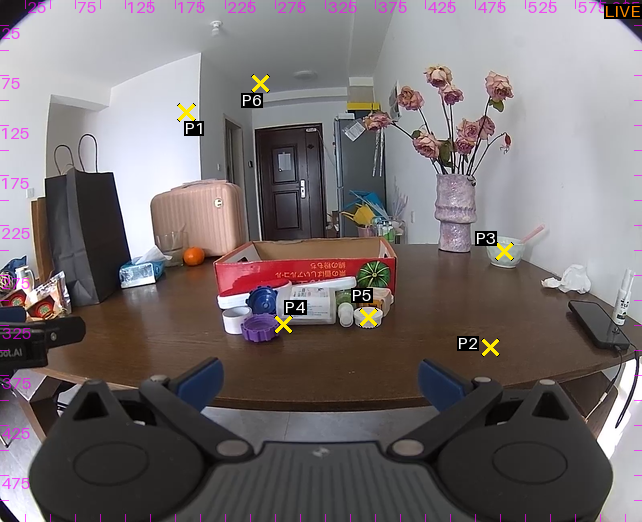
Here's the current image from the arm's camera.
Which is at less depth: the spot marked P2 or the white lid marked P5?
spot marked P2
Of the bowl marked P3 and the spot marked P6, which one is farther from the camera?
spot marked P6
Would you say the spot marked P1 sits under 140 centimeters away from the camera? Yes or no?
No.
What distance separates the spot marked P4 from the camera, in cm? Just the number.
42.9
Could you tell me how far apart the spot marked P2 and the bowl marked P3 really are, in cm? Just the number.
44.6
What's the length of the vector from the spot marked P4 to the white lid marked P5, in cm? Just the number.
12.2
